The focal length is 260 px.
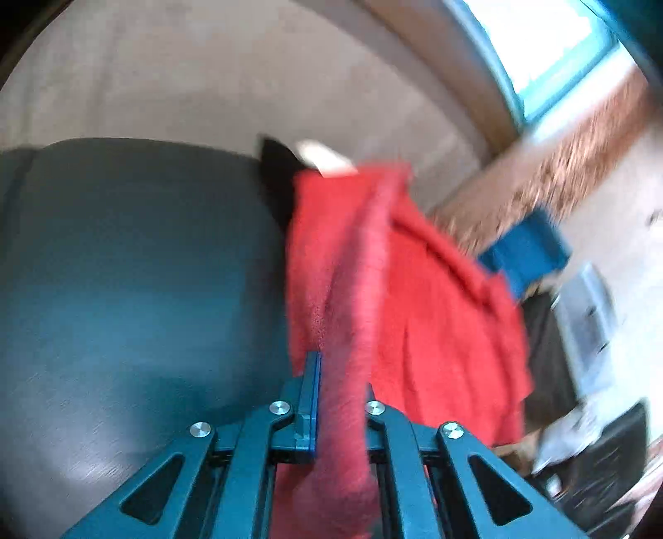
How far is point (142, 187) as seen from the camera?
21.6cm

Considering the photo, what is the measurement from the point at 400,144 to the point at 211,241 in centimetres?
50.2

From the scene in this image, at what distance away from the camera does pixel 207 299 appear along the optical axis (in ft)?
0.73

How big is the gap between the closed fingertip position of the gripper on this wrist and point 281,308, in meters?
0.15

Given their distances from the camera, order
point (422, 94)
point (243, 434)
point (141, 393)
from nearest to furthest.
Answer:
point (243, 434), point (141, 393), point (422, 94)

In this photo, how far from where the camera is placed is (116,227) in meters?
0.18

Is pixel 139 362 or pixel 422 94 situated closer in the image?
pixel 139 362

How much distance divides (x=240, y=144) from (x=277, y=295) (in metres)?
0.30

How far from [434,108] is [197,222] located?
21.46 inches

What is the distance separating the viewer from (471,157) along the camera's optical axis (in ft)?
2.02

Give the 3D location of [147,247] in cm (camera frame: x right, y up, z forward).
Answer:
(-17.2, 3.8, 20.1)

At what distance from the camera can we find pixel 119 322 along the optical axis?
16.0 centimetres

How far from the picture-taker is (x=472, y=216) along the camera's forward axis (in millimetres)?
646

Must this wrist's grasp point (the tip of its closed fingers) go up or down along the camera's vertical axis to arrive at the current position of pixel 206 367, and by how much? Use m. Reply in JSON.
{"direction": "down", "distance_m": 0.034}

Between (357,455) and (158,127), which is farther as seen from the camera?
(158,127)

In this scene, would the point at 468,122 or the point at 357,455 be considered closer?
the point at 357,455

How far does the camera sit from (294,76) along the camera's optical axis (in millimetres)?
316

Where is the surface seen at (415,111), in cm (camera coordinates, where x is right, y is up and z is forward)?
(19.7, 38.7, 44.5)

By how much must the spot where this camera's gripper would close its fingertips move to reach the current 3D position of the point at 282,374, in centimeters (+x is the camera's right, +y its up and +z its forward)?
(-4.3, -5.0, 10.7)

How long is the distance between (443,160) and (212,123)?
1.969 feet

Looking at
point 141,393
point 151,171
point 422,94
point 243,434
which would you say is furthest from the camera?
point 422,94

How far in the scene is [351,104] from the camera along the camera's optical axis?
402 millimetres

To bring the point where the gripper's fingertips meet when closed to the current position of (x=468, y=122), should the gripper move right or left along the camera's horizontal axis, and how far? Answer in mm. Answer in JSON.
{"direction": "right", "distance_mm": 370}

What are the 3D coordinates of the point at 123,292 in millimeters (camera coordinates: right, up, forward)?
(-176, -5, 171)

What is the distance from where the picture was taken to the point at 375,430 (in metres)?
0.07

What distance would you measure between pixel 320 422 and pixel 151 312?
0.606 feet
